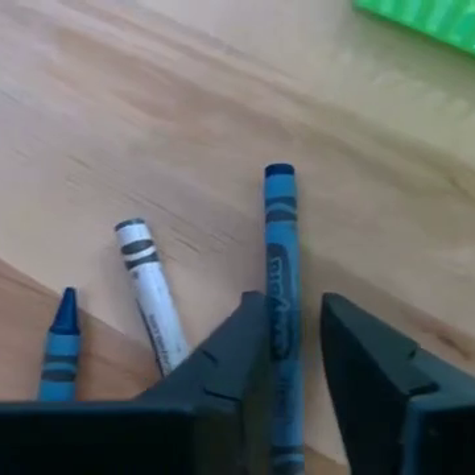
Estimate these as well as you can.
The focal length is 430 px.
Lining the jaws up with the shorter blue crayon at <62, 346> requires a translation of 6.0 centimetres to the left and 0.7 centimetres down.
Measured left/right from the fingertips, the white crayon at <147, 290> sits 3.9 centimetres to the left.
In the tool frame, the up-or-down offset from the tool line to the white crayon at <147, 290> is 0.5 centimetres up.
